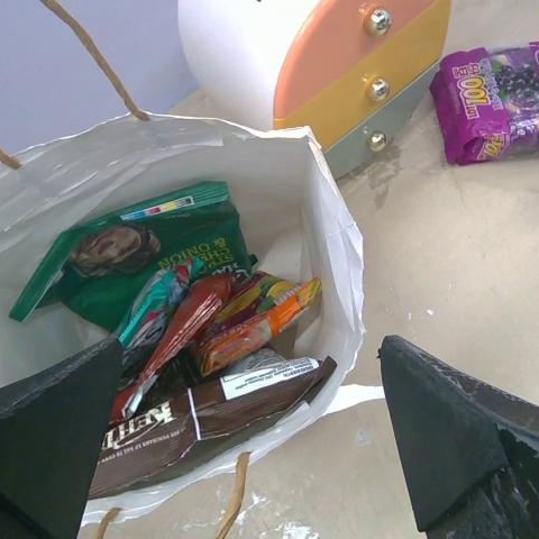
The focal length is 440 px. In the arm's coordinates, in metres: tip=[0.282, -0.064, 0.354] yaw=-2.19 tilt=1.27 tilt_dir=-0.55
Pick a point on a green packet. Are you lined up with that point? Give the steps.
Green packet: pixel (97, 266)
Spot straight below the gripper: (300, 400)
Error right in the picture ≈ -0.188 m
Error up in the picture ≈ 0.130 m
Picture right, in the arm's axes = (cos(yaw), sin(yaw)) = (cos(-2.19), sin(-2.19)) = (-0.580, -0.814)
Picture up, in the arm's axes = (-sin(yaw), cos(yaw)) = (0.814, -0.580)
Move = error right × picture right + error up × picture up = -0.188 × (-0.580, -0.814) + 0.130 × (0.814, -0.580) = (0.215, 0.078) m
New position = tip + move = (0.282, -0.064) + (0.215, 0.078) = (0.497, 0.014) m
Length of the move = √(0.215² + 0.078²) = 0.229 m
Lined up (within 0.02 m)? 0.229 ≥ 0.02, so no
